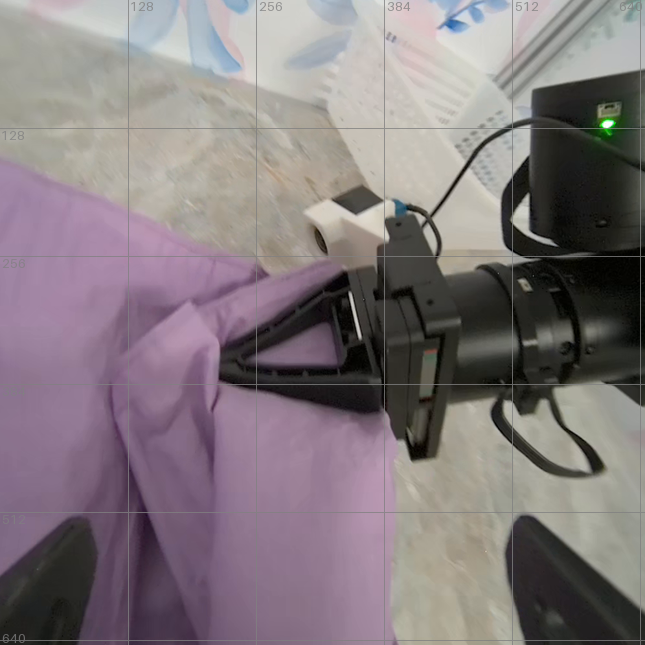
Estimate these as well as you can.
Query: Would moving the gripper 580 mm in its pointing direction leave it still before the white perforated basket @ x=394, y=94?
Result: no
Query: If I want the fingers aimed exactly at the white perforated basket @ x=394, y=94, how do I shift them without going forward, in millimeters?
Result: right: 86; up: 55
